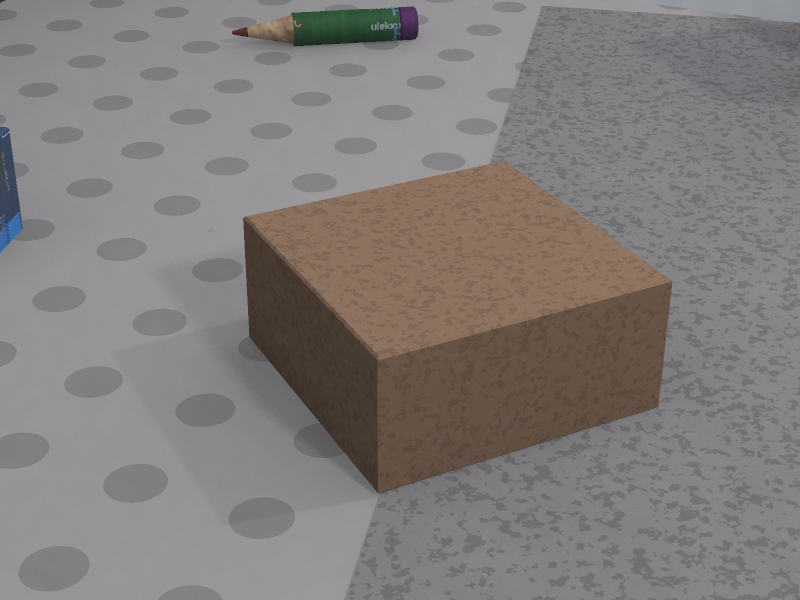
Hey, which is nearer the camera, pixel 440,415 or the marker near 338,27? pixel 440,415
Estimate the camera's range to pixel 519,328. 43.3 cm
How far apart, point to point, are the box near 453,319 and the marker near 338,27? 37.2 cm
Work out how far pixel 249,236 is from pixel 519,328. 10.7 cm
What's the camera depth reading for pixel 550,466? 45.0 cm
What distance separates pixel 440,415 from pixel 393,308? 3.5 cm
